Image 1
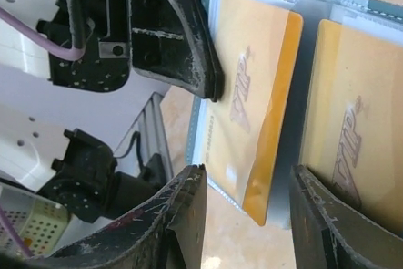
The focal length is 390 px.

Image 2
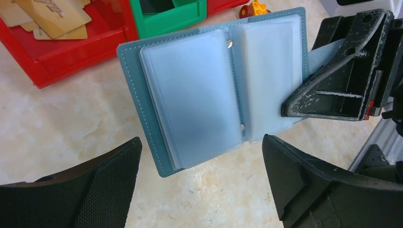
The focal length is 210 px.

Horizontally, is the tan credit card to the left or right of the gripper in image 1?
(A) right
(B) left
(A)

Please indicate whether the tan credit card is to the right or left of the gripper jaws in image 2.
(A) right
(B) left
(B)

